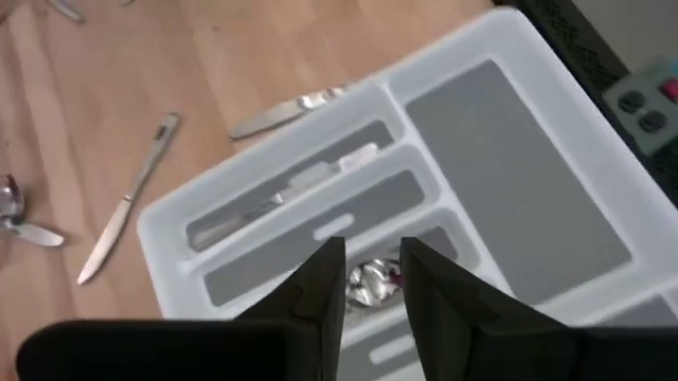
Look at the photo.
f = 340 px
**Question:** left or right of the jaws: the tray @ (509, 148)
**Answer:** right

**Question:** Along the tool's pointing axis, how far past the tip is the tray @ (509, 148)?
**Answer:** around 20 centimeters

